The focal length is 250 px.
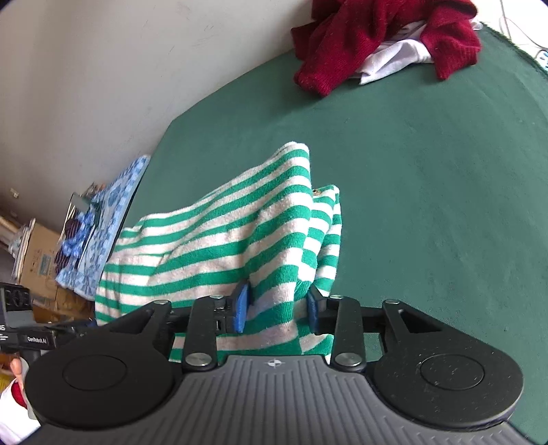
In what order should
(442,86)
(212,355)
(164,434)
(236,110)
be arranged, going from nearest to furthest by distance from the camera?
1. (164,434)
2. (212,355)
3. (442,86)
4. (236,110)

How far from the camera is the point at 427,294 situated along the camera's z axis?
0.458 ft

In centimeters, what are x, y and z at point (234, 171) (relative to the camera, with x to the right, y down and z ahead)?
(-5.1, -7.8, 32.3)

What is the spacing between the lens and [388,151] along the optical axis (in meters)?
0.20

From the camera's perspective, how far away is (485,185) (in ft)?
0.46

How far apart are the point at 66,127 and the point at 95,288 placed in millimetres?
580

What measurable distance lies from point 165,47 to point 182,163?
31.0 centimetres

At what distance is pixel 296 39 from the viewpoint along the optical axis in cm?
38.7

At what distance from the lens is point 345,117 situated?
0.25m

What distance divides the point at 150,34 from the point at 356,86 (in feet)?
1.57

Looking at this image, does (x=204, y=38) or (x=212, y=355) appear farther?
(x=204, y=38)

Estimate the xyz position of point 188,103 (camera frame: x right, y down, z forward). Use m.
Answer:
(-0.220, -0.331, 0.575)

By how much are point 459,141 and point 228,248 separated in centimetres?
20.5

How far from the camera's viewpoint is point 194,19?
0.38 meters

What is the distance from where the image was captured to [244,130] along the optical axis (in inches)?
14.17

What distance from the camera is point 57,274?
2.194ft

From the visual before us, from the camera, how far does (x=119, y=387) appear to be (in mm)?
42

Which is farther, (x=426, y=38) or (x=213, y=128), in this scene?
(x=213, y=128)

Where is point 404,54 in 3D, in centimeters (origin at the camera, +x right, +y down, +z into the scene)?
(15.4, -20.8, 21.9)

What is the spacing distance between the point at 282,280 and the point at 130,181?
2.121ft

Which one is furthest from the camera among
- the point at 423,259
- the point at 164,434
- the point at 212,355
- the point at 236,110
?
the point at 236,110

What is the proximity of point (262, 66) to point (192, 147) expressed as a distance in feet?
0.78

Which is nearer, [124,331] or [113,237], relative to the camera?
[124,331]
